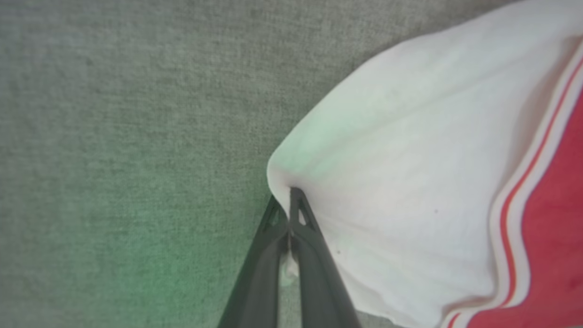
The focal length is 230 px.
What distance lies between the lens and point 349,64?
0.246 ft

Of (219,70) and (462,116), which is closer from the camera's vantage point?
(219,70)

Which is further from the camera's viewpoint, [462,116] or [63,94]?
[462,116]

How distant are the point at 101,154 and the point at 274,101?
5.7 centimetres

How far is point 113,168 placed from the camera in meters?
0.072

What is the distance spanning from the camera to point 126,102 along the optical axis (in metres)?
0.067

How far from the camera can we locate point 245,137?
0.076 m

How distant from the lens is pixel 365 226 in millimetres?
100

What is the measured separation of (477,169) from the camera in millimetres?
102

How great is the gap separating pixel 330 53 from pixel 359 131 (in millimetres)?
30

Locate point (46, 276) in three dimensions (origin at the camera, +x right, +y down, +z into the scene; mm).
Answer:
(-89, 41, 80)

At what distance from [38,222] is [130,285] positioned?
38mm

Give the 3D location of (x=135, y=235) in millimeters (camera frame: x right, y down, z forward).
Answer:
(-55, 25, 81)

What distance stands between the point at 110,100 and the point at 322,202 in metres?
0.078

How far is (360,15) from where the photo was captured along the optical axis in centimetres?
6.9

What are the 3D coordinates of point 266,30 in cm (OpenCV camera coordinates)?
(-0.7, -3.9, 6.7)

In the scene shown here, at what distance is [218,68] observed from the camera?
0.223ft

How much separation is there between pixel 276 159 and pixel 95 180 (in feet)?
0.192

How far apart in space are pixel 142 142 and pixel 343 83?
68 mm

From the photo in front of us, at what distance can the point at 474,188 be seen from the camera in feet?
0.340
